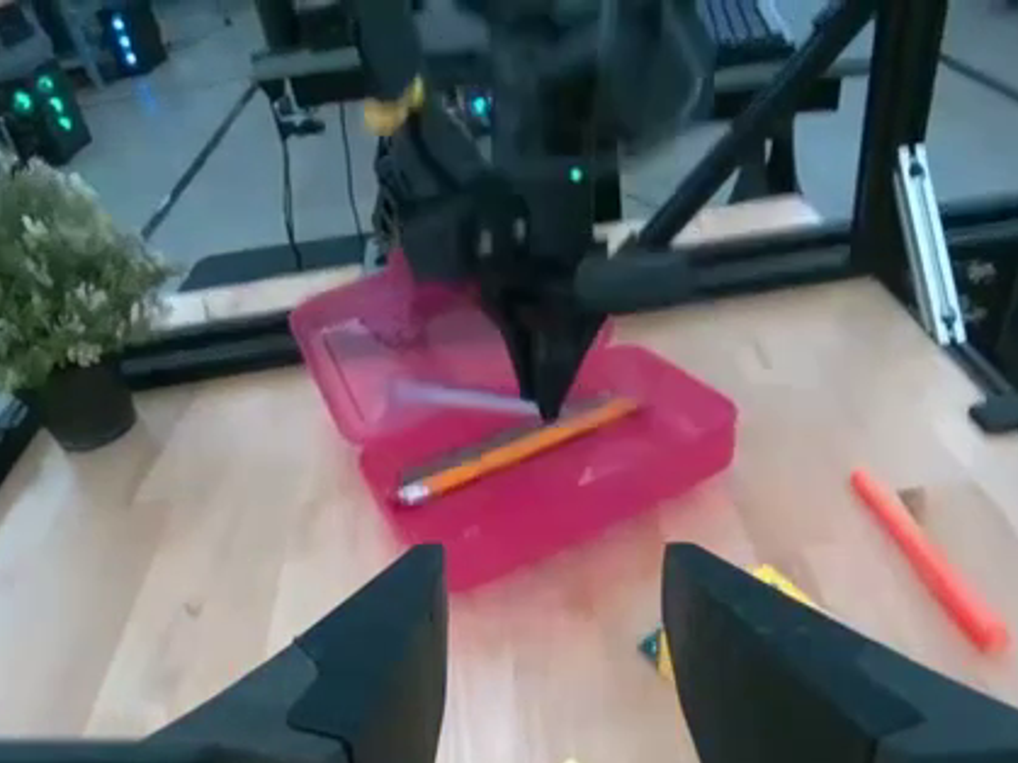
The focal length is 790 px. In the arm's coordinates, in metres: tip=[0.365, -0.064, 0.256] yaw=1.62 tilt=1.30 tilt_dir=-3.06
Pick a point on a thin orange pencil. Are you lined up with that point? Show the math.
Thin orange pencil: pixel (494, 460)
Where the gripper would land if lowered straight down: below the picture
Error right in the picture ≈ -0.040 m
Error up in the picture ≈ 0.343 m
Picture right, in the arm's axes = (cos(yaw), sin(yaw)) = (cos(1.62), sin(1.62)) = (-0.049, 0.999)
Picture up, in the arm's axes = (-sin(yaw), cos(yaw)) = (-0.999, -0.049)
Move = error right * picture right + error up * picture up = -0.040 * (-0.049, 0.999) + 0.343 * (-0.999, -0.049) = (-0.341, -0.057) m
Goal = tip + move = (0.365, -0.064) + (-0.341, -0.057) = (0.024, -0.121) m
Length of the move = sqrt((-0.341)^2 + (-0.057)^2) = 0.346 m
Lined up (within 0.02 m)? 0.346 >= 0.02, so no
